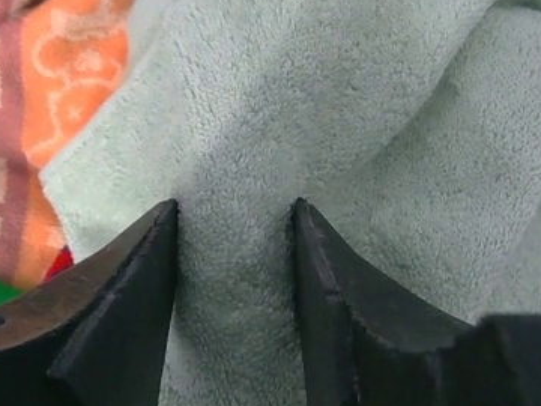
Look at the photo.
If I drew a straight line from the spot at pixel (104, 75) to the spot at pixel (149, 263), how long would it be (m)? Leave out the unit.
0.181
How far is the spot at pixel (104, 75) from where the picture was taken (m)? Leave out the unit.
0.269
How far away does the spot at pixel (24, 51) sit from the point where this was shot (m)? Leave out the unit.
0.250
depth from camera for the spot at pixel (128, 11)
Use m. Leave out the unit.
0.256
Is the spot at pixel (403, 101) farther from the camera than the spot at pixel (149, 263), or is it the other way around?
spot at pixel (403, 101)
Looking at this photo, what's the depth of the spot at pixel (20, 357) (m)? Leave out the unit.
0.058
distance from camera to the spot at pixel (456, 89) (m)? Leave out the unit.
0.165
